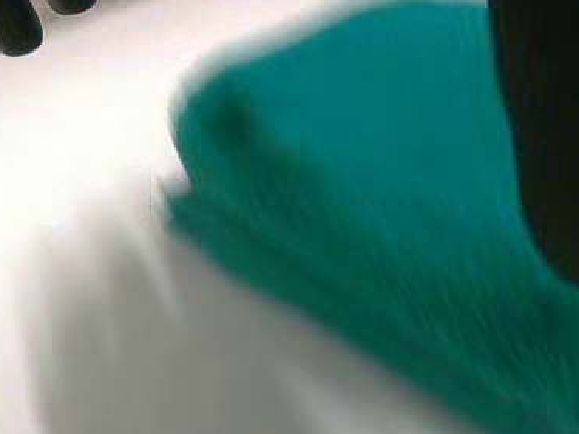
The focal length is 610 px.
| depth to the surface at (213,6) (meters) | 0.538 |
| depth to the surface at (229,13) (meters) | 0.515 |
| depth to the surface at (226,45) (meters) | 0.459 |
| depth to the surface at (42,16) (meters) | 0.601 |
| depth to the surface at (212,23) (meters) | 0.501 |
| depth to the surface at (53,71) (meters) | 0.483 |
